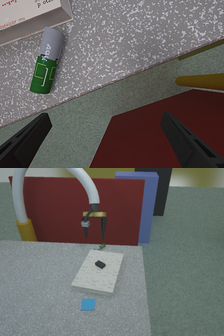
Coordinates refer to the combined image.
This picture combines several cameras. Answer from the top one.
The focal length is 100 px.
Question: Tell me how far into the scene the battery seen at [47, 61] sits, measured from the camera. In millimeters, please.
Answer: The camera is 98 millimeters from the battery seen at [47, 61].

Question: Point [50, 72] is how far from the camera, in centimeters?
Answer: 10.3 centimeters or so.

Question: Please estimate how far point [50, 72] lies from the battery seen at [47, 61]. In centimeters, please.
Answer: ~1.2 centimeters

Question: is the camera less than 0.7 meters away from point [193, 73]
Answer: No

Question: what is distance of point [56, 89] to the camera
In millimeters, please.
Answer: 116 millimeters or so.

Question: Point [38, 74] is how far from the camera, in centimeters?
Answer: Depth: 9.8 centimeters.

